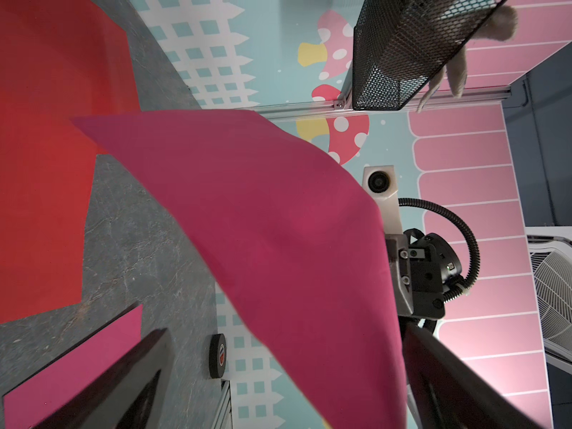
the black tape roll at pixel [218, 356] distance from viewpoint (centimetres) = 56
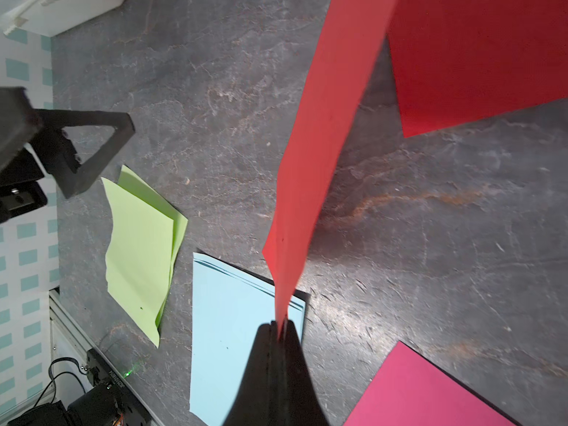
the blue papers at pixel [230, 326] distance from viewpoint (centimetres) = 29
